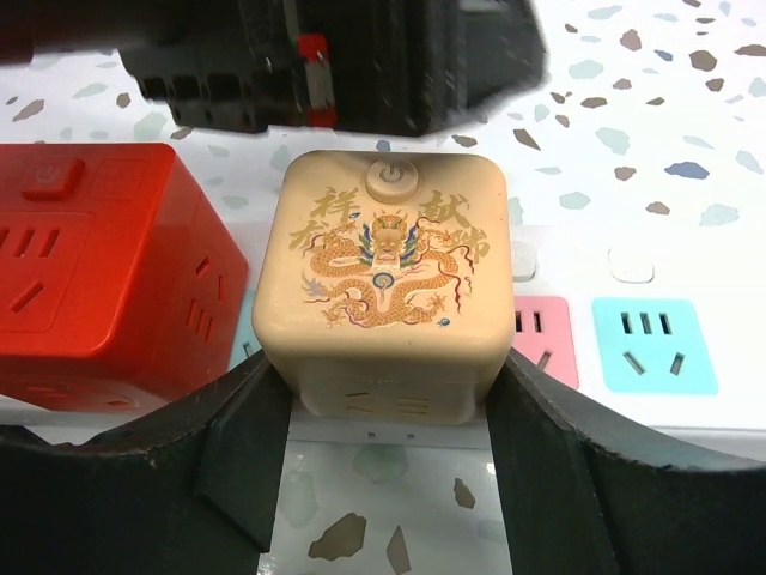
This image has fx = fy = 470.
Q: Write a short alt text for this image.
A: A gripper holds a beige cube socket with a dragon design above a white power strip.
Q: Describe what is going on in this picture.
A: A black gripper is holding a beige cube-shaped power socket decorated with a golden dragon and Chinese characters. A red cube with outlet slots sits to the left, and a white power strip with pink and teal sockets lies behind. Everything rests on a white surface with a speckled terrazzo pattern.
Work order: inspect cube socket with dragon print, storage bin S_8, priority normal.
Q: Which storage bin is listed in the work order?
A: Bin S_8
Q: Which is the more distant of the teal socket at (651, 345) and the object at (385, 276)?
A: the teal socket
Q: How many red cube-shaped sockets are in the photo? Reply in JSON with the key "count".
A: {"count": 1}
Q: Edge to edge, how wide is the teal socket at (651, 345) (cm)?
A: approximately 4.0 centimetres
